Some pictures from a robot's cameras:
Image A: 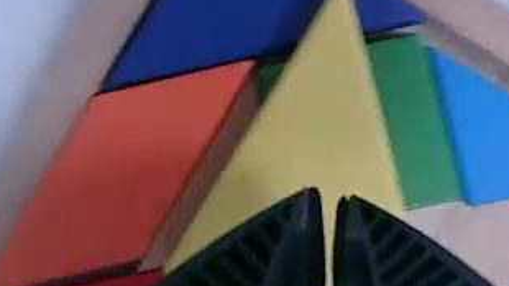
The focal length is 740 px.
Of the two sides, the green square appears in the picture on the right.
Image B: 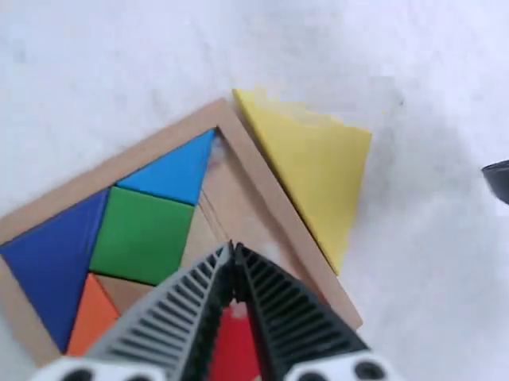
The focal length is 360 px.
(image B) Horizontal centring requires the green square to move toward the right.
